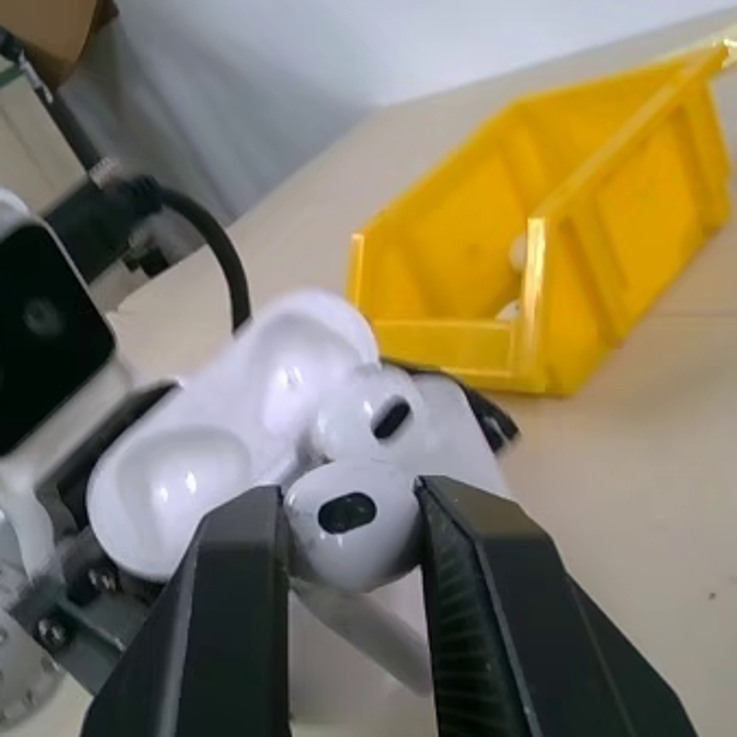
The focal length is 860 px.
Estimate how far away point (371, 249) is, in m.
0.423
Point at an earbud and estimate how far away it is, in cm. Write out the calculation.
Location: (354, 509)
Edges: (353, 461), (353, 589)
Span in the image = 589 - 461 = 128 px
True span ≈ 1.5 cm
Depth = focal length * true span / span in the image = 860 * 1.5 / 128 = 10.1 cm
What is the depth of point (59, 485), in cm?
19.5
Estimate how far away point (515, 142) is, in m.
0.481
